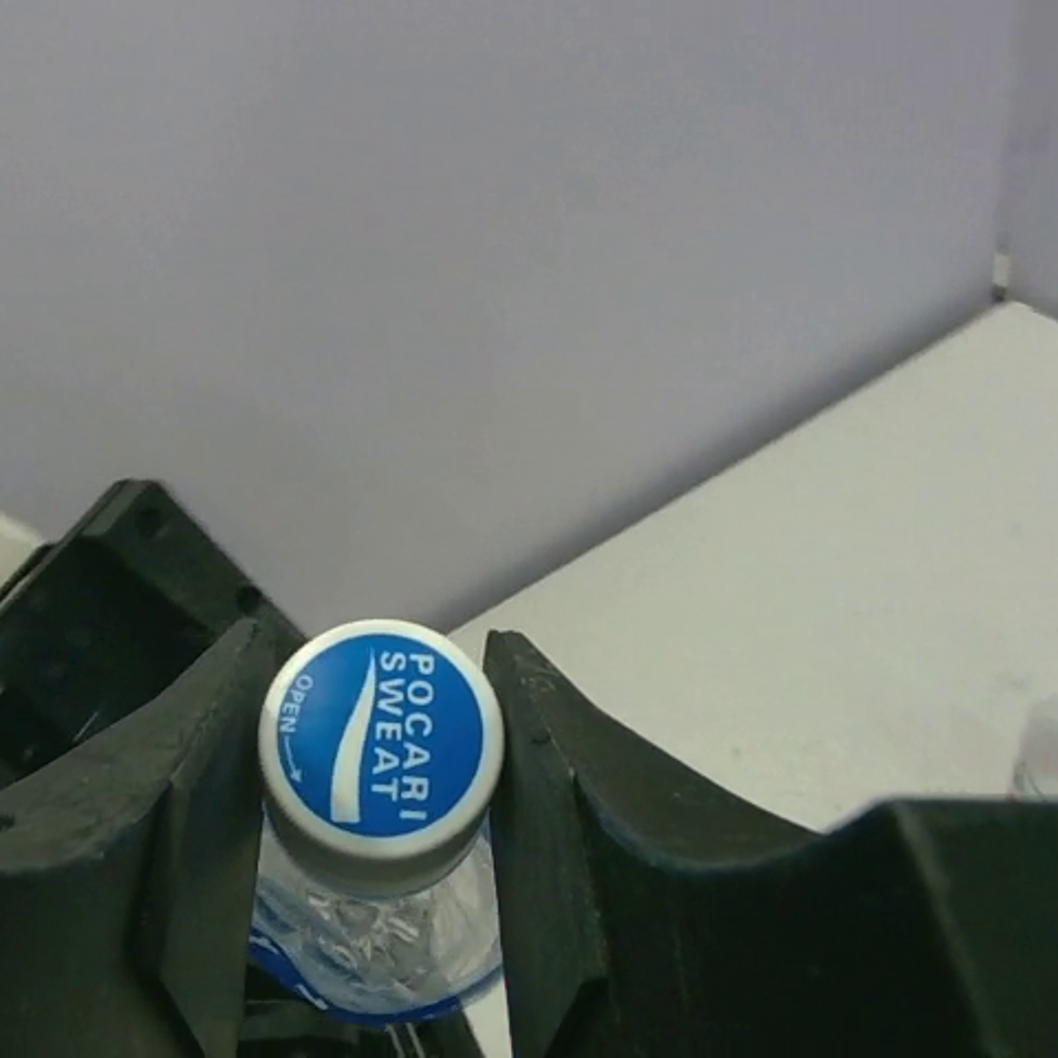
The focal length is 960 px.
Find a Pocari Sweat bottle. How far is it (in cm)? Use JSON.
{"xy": [373, 937], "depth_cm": 16.2}
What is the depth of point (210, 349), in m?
0.599
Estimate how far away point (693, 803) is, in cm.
8.0
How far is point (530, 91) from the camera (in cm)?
58.6
